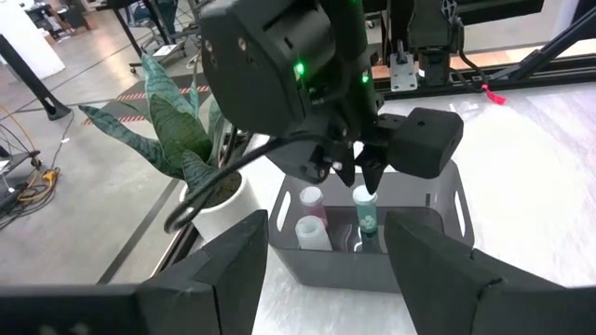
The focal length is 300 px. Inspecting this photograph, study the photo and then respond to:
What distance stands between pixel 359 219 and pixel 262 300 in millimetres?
152

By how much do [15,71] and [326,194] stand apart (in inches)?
161.77

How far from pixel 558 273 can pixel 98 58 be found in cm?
542.3

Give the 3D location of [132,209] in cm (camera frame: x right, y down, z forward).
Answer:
(-109.0, 25.8, 194.6)

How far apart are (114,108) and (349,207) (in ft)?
11.716

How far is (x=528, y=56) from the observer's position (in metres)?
0.533

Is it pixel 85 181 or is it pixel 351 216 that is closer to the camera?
pixel 351 216

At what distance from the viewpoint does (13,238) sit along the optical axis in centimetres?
199.0

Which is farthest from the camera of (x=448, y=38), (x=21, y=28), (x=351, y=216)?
(x=21, y=28)

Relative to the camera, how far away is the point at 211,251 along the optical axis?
0.238 feet

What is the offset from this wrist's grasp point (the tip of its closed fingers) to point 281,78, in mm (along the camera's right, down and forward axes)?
(-20, -65, 41)

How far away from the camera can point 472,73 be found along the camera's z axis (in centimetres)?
58.7

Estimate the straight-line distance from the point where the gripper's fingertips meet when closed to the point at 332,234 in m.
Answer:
0.294

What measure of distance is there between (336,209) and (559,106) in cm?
40.7

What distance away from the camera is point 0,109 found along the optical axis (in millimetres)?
3491

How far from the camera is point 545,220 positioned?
1.136ft

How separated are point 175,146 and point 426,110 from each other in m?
0.241

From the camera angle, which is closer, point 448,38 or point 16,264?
point 448,38

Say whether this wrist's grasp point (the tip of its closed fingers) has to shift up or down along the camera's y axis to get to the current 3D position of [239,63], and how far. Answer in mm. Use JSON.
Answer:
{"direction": "up", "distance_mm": 75}

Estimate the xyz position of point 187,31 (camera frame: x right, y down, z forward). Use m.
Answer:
(-1.544, -1.903, 4.094)

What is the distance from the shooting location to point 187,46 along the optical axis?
13.715 feet

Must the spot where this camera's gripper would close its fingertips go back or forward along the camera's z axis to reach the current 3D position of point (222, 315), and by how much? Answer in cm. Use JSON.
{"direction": "back", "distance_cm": 4.7}

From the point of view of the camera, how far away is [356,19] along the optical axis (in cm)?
18.7

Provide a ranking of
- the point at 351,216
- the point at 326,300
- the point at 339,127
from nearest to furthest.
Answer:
the point at 339,127
the point at 326,300
the point at 351,216

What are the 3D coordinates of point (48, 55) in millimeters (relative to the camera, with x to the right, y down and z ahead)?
(-3175, -1450, 3761)

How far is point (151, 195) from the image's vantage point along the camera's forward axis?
2.013 meters

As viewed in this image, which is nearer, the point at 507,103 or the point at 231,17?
the point at 231,17
